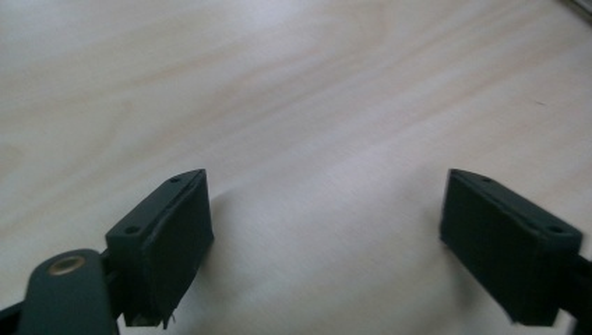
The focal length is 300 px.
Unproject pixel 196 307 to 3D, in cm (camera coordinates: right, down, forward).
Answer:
(-3.1, 4.3, 9.3)

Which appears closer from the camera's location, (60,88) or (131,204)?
(131,204)

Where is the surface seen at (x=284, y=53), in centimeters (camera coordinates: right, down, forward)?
(-0.5, -5.2, 13.7)

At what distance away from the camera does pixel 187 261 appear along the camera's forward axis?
2.96 inches

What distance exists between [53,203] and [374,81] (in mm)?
132

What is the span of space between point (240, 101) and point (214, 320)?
82 millimetres

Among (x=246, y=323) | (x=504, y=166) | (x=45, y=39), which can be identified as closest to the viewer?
(x=246, y=323)

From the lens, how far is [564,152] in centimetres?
11.6

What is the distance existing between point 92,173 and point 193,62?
0.205 feet

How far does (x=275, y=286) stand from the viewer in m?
0.096

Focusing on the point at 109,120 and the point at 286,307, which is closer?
the point at 286,307

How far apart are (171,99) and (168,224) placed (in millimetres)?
76

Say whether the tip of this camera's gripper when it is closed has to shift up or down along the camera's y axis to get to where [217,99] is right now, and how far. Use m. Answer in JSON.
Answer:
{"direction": "up", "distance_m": 0.036}

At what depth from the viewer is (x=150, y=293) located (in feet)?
0.199

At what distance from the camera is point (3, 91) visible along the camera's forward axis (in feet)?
0.423

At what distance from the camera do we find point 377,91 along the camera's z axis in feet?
0.421

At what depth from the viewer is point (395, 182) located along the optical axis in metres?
0.111

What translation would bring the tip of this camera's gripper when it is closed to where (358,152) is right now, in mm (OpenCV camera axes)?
(14, -13, 2)

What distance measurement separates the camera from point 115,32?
0.144 m

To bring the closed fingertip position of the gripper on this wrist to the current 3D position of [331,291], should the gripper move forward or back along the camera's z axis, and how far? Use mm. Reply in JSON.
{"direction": "back", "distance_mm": 18}

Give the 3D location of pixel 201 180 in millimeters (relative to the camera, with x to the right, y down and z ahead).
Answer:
(-27, 4, 87)

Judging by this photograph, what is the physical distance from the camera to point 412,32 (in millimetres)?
143

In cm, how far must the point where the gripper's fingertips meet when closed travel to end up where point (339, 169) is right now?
1.0

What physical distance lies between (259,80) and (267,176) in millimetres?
46

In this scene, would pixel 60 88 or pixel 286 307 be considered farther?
pixel 60 88

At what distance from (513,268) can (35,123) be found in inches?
6.57

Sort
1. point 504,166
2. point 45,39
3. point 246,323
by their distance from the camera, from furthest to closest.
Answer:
point 45,39 → point 504,166 → point 246,323
